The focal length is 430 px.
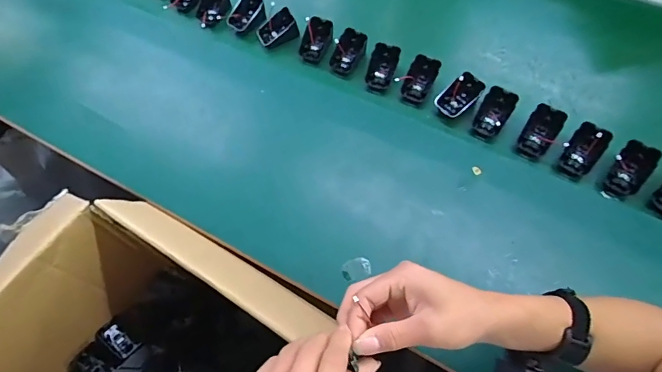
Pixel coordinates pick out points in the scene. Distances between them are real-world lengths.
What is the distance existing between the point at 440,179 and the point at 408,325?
12.58 inches

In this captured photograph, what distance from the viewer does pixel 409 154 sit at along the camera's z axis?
0.635 m

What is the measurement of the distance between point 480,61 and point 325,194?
1.146 ft

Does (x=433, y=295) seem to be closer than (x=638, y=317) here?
Yes

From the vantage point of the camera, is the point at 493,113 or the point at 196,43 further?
the point at 196,43

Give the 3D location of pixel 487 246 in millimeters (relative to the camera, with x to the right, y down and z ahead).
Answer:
(210, 82, 567)

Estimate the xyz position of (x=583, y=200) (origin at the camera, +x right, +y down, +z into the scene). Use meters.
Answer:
(0.343, 0.020, 0.576)

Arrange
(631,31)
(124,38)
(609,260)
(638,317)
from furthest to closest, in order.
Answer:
(124,38), (631,31), (609,260), (638,317)

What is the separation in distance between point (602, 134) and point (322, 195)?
392 millimetres

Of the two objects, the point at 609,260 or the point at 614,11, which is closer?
the point at 609,260

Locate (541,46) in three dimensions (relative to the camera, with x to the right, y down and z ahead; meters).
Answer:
(0.357, -0.236, 0.729)

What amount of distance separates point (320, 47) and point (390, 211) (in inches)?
12.05

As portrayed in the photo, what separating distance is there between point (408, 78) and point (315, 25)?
0.608 ft

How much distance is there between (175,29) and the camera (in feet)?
2.599

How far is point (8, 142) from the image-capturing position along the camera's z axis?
86.3 centimetres

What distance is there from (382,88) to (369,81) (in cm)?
2.7

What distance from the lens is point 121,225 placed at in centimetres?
53.8

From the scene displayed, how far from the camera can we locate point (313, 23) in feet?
2.351

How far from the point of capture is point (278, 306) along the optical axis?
0.512m

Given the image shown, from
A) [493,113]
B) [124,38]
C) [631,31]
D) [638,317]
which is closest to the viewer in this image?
[638,317]

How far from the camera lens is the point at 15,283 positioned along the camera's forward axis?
518 mm

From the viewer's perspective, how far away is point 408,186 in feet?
2.014

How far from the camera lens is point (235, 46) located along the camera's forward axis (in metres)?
0.763
